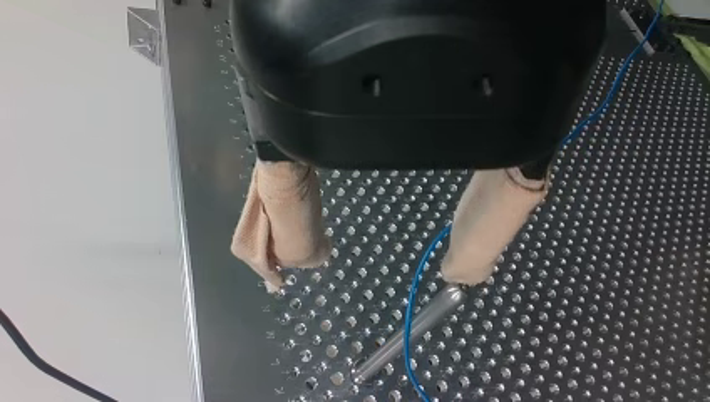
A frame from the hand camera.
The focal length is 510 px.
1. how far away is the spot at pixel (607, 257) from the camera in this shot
The camera is 20.7 in from the spot at pixel (607, 257).
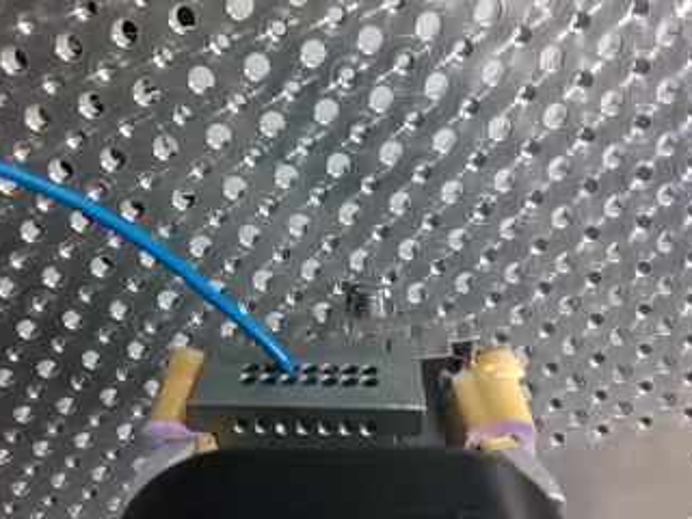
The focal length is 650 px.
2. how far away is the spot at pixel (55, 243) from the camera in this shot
The camera is 9.8 in from the spot at pixel (55, 243).
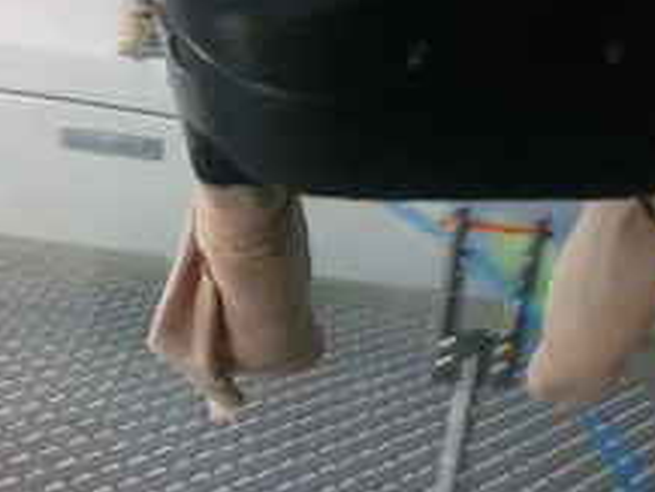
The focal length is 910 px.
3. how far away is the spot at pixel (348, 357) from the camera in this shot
The camera is 23.3 in from the spot at pixel (348, 357).
